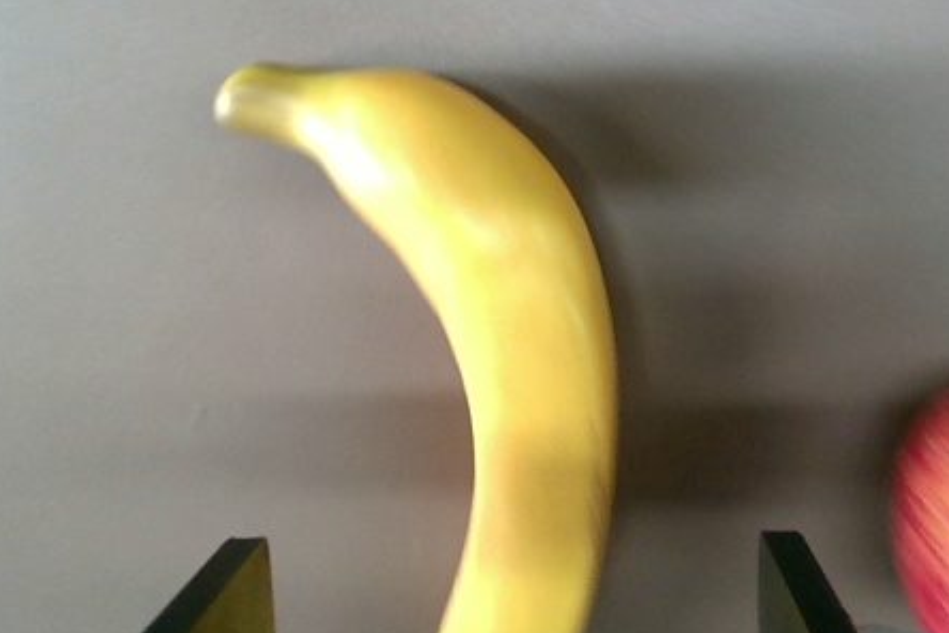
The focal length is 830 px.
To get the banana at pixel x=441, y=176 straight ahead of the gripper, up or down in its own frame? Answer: It's up.
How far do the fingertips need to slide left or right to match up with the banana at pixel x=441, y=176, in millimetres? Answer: From here, 18 millimetres to the left.
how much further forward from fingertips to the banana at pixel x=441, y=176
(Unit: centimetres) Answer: I'd say 2.1 centimetres.
